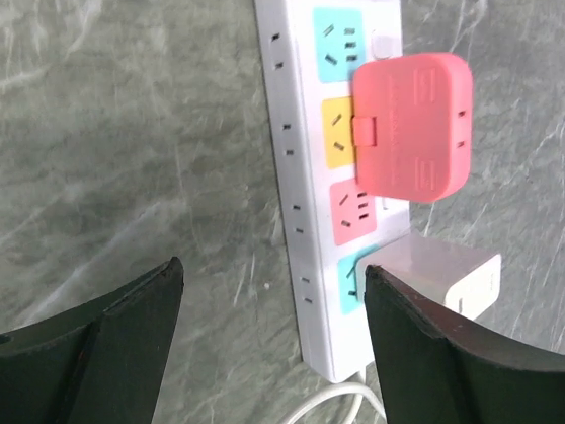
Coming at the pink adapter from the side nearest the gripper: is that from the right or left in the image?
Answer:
left
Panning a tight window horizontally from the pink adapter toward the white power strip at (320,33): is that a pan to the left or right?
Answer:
left
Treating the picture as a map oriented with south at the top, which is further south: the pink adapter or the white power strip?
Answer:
the white power strip
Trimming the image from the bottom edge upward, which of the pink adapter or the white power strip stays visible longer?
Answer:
the white power strip
